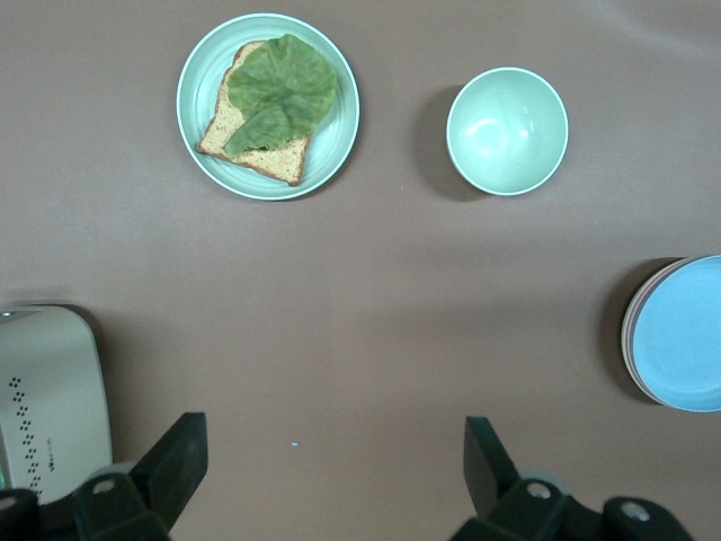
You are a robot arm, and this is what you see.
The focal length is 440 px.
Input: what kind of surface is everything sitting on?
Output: it's all on a plain, smooth greyish-brown surface.
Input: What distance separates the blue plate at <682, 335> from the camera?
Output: 549 mm.
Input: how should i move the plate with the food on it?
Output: hold it by the rim and keep it level so the bread and leaf don't slide off.
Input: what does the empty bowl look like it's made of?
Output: smooth, shiny plastic or ceramic
